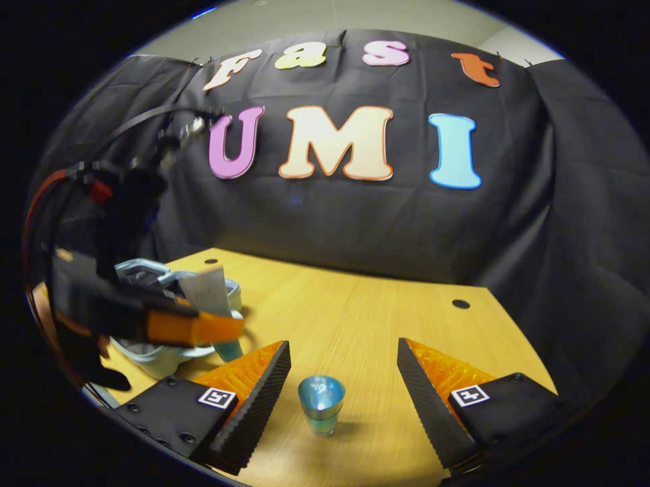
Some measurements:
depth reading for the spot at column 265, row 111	67 centimeters
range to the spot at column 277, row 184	73 centimeters
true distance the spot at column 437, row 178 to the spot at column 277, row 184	54 centimeters
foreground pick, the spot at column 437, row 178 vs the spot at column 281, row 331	The spot at column 281, row 331
